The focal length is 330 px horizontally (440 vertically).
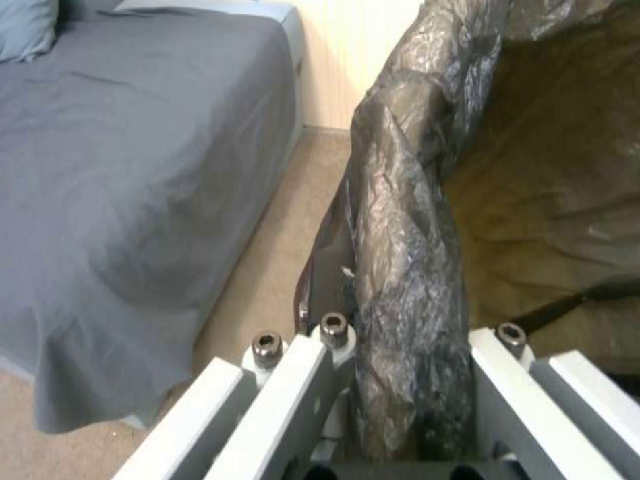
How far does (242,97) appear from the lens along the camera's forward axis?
2.002ft

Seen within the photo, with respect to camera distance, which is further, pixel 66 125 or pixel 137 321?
pixel 66 125

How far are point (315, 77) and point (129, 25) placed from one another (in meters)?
0.48

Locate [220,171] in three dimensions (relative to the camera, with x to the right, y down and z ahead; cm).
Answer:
(-16.6, -8.6, 55.7)

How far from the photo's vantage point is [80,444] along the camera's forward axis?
1.779 feet

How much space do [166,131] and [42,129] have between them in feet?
0.74

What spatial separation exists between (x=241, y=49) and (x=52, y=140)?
35.1cm

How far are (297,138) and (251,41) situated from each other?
0.989 ft

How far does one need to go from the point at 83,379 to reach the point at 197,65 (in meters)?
0.46

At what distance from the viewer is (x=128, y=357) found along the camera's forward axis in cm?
40.2

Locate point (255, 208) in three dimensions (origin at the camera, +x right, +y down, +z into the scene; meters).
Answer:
(-0.133, -0.049, 0.695)

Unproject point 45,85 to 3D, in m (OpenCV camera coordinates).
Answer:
(-0.540, -0.228, 0.657)

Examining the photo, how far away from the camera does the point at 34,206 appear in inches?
16.72

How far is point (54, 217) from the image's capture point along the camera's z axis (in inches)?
16.10

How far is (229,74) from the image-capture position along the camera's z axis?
2.028 feet

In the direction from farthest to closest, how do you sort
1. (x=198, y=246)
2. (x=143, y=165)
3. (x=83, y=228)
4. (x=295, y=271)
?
1. (x=295, y=271)
2. (x=198, y=246)
3. (x=143, y=165)
4. (x=83, y=228)

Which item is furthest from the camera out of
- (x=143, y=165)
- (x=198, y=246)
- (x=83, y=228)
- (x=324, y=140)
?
(x=324, y=140)

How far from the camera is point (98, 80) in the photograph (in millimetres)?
648

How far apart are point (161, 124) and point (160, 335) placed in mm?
255

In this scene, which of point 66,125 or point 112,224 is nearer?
point 112,224

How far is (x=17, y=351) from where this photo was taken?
35.1 cm

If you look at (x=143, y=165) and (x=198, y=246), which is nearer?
(x=143, y=165)

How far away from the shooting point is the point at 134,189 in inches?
17.18
